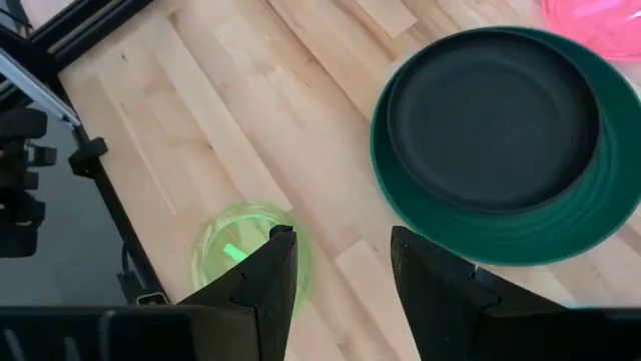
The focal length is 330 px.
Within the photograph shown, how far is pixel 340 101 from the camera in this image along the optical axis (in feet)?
1.397

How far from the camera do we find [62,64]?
525 mm

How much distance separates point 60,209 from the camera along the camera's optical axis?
0.470 m

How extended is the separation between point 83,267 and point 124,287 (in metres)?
0.112

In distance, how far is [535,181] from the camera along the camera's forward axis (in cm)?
31.6

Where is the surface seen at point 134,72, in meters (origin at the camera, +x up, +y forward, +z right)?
(0.170, 0.500, -0.289)

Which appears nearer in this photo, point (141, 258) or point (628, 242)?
point (628, 242)

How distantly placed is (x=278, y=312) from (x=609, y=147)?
14.97 inches

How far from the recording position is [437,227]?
321 mm

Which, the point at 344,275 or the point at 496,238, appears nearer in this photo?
the point at 496,238

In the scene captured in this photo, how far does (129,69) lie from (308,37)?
0.287 metres

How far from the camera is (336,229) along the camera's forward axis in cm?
39.5

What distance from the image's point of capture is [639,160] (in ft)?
0.993

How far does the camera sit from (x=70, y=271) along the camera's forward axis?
17.43 inches

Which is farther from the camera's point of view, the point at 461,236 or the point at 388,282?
the point at 388,282

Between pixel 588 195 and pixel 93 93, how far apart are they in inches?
26.15

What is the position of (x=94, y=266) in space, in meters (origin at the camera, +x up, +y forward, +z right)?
(-0.114, 0.436, -0.306)
